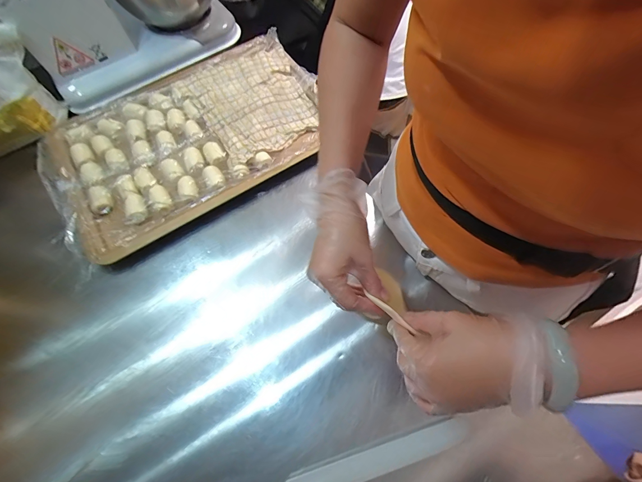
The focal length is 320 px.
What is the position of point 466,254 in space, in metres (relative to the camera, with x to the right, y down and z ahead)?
(0.159, 0.014, 0.349)

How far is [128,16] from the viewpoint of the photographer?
62.0 centimetres

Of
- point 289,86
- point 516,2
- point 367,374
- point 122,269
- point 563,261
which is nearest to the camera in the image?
point 516,2

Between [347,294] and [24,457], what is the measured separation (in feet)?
4.16

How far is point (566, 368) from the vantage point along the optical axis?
0.21 meters

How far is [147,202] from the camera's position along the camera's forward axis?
518mm

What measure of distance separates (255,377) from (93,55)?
1350mm

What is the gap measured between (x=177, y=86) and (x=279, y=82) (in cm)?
20.5

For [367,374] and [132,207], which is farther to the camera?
[132,207]

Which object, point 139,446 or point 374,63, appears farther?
point 139,446

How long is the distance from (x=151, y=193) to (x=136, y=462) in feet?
4.12

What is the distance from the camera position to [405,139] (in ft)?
1.31

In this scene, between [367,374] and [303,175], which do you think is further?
[303,175]

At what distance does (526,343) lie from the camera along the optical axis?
228 mm

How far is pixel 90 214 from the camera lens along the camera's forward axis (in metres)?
0.53

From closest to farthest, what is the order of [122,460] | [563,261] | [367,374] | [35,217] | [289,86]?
[563,261], [367,374], [289,86], [35,217], [122,460]

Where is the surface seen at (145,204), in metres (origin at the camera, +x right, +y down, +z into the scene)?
(-0.285, -0.060, 0.518)

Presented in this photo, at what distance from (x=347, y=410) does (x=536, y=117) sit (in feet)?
1.21

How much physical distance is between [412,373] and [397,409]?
0.15 m

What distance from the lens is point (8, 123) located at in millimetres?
610

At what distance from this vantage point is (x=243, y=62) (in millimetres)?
656

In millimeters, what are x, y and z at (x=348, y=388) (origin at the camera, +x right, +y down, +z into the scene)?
(35, 189, 410)

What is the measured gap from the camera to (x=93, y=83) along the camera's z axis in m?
0.67
